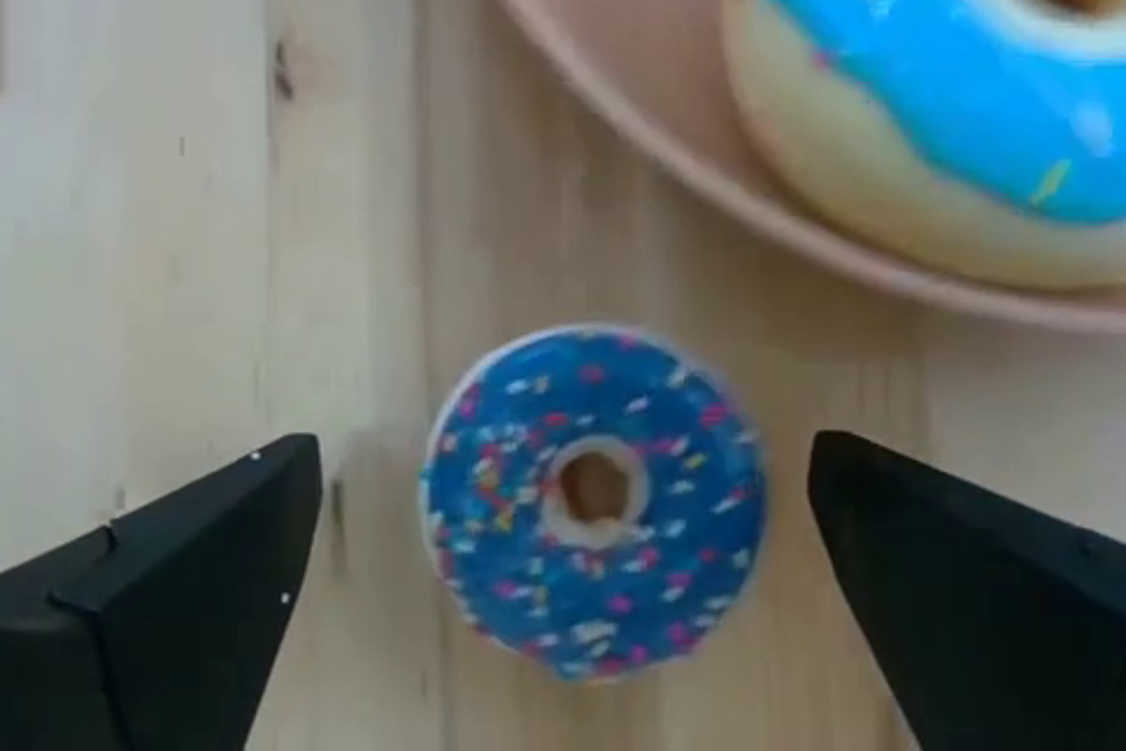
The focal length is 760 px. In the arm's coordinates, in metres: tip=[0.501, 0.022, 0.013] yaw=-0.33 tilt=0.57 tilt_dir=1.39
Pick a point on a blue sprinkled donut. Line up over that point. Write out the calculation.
Blue sprinkled donut: pixel (599, 591)
Going straight down, the gripper lands at: (573, 473)
Offset right in the image ≈ 0.003 m
Offset up in the image ≈ -0.015 m
Image right, in the arm's axes = (cos(yaw), sin(yaw)) = (cos(-0.33), sin(-0.33)) = (0.946, -0.324)
Image up, in the arm's axes = (-sin(yaw), cos(yaw)) = (0.324, 0.946)
Move = offset right × image right + offset up × image up = 0.003 × (0.946, -0.324) + (-0.015) × (0.324, 0.946) = (-0.002, -0.015) m
Target = tip + move = (0.501, 0.022) + (-0.002, -0.015) = (0.499, 0.007) m
Distance to move = √((-0.002)² + (-0.015)²) = 0.015 m
Lined up already (within 0.02 m)? 0.015 < 0.02, so yes
